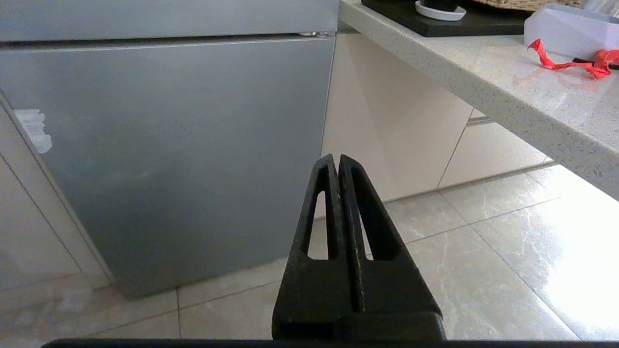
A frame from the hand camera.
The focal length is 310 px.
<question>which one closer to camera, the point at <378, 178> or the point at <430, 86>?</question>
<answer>the point at <430, 86></answer>
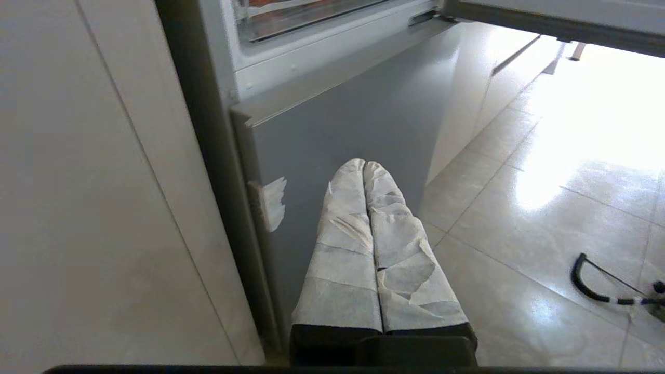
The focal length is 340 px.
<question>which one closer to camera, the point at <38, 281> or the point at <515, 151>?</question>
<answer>the point at <38, 281></answer>
